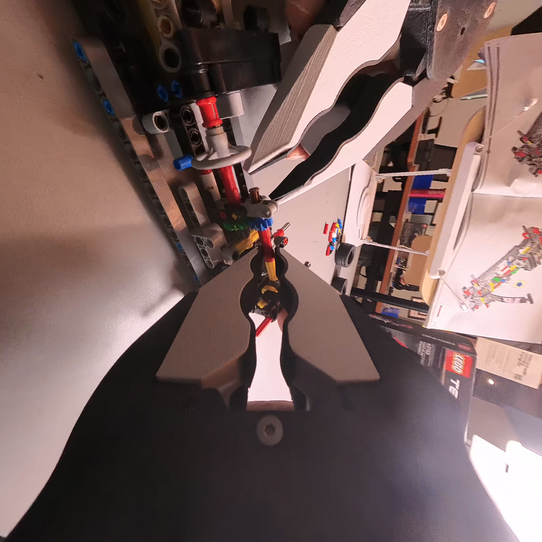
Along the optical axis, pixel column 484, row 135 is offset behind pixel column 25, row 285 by 0.247 m.
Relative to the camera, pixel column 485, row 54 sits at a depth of 0.342 m.
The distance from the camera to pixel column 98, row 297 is 0.106 m.
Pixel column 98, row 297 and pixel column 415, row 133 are 1.876 m apart.
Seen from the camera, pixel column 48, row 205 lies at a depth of 0.086 m.
